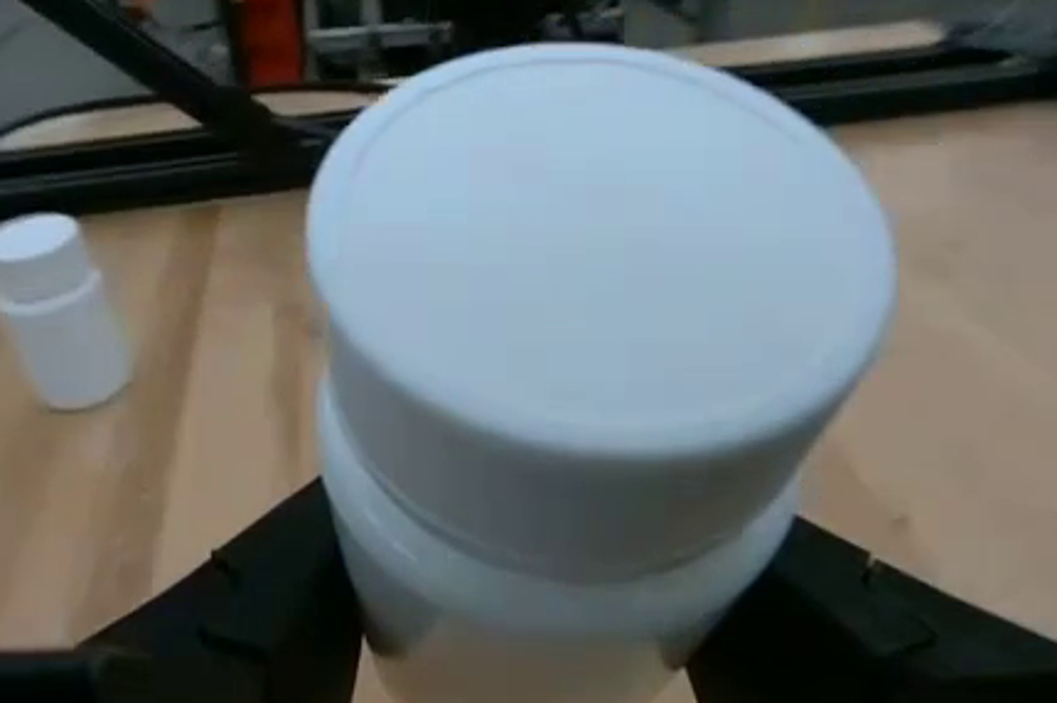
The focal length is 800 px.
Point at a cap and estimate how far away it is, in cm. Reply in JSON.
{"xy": [601, 242], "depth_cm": 5.6}
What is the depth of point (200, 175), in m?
0.468
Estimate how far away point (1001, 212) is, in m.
0.398
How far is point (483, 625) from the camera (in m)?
0.064
